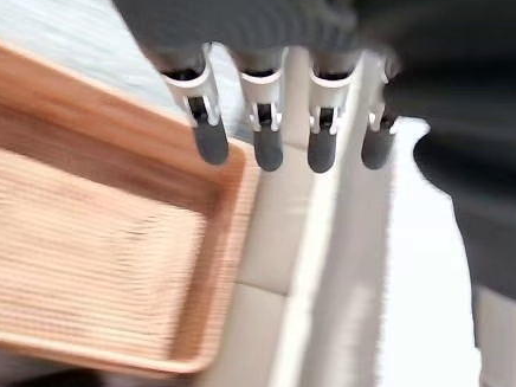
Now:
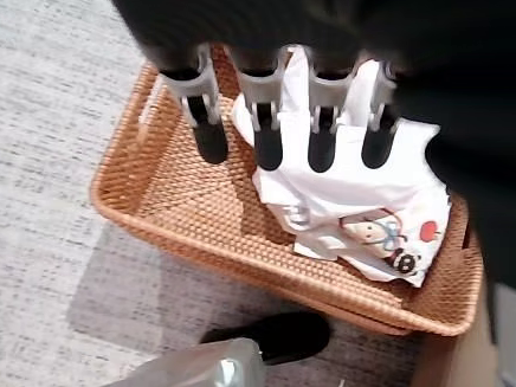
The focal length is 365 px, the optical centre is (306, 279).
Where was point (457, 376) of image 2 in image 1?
out of view
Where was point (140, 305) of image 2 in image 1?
out of view
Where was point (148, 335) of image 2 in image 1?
out of view
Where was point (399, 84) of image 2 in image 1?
on the gripper
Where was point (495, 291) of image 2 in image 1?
on the gripper
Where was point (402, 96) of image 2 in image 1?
on the gripper
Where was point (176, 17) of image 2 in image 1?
on the gripper
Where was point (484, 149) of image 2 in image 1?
on the gripper
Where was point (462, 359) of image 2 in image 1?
out of view
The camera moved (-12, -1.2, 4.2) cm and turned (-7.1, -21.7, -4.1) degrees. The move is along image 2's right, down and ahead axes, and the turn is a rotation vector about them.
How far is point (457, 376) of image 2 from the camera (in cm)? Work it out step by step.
Same point in image 1: out of view, so can't triangulate
Estimated depth ≈ 36.1 cm
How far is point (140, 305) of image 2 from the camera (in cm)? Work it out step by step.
Same point in image 1: out of view, so can't triangulate
Estimated depth ≈ 54.5 cm
